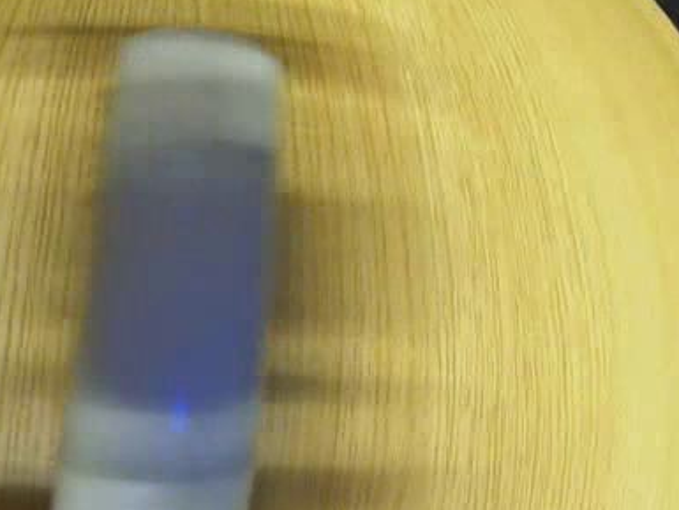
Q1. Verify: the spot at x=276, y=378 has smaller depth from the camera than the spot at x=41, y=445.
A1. Nope

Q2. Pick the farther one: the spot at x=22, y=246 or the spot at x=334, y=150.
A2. The spot at x=334, y=150

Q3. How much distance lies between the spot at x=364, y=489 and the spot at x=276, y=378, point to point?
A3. About 4.2 centimeters

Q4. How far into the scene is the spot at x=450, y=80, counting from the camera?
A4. About 19.4 centimeters

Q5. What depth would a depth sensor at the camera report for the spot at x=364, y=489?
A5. About 13.9 centimeters

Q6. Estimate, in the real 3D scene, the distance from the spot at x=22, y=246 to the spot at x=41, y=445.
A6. About 5.8 centimeters

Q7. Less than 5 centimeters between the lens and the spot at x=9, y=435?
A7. Nope

